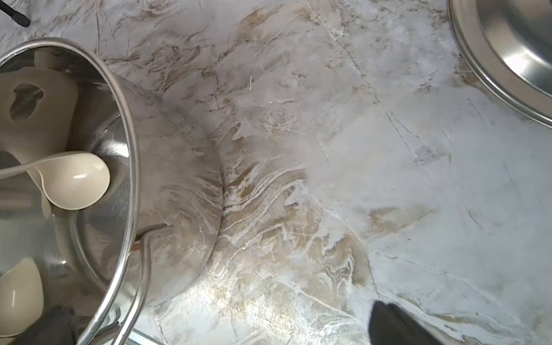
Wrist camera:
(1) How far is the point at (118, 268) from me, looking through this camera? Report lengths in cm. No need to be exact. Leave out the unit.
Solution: 20
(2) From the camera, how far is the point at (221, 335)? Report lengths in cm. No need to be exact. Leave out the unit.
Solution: 36
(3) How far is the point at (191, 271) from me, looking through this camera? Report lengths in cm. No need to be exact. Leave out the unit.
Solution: 33
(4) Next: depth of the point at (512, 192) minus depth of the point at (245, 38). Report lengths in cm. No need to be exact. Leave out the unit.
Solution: -7
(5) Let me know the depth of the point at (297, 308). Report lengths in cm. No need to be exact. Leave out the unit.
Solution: 34
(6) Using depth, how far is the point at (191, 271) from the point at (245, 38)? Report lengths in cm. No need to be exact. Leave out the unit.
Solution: 26
